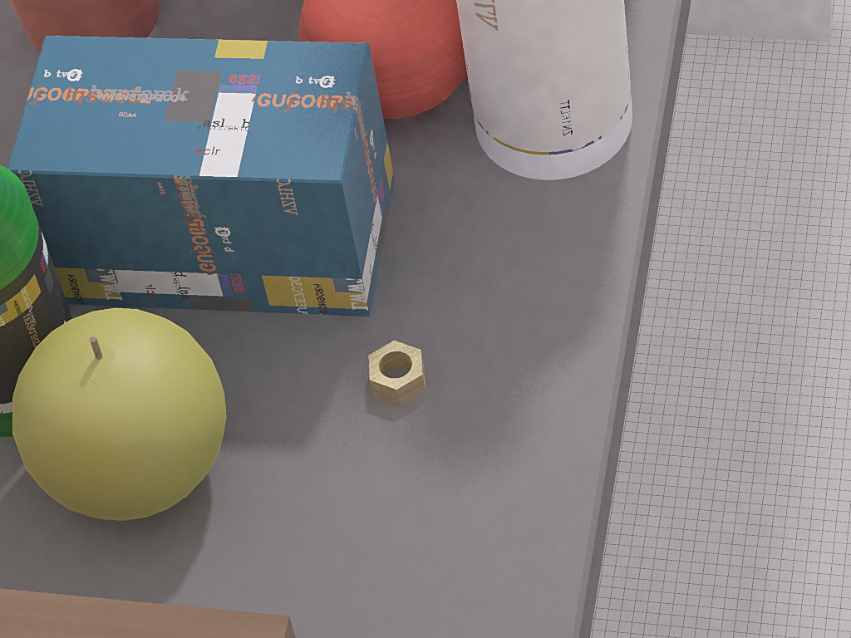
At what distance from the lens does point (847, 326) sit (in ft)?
6.107

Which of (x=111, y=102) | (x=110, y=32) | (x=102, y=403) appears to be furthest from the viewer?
(x=110, y=32)

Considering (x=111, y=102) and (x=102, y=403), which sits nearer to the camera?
(x=102, y=403)

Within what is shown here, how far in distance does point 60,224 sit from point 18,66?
0.141 m

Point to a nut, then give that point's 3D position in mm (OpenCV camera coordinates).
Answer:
(393, 360), at (-12, 15, 1006)

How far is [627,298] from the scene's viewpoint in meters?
1.017

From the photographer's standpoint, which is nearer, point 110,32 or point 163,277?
point 163,277

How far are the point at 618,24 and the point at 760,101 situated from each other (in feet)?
3.258

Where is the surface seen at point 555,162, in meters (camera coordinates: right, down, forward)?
(0.049, -0.060, 1.046)

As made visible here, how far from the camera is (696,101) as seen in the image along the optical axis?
199.6 cm

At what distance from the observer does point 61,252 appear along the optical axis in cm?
101.7

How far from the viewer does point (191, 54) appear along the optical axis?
3.301ft

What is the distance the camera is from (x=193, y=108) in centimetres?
99.0

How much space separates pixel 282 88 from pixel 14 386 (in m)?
0.144

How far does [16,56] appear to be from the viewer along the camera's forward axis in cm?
112.6

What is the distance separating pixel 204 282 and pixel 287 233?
1.89 inches

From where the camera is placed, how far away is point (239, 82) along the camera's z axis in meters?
0.995

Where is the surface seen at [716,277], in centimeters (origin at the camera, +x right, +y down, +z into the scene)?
(20.1, -2.9, 189.9)
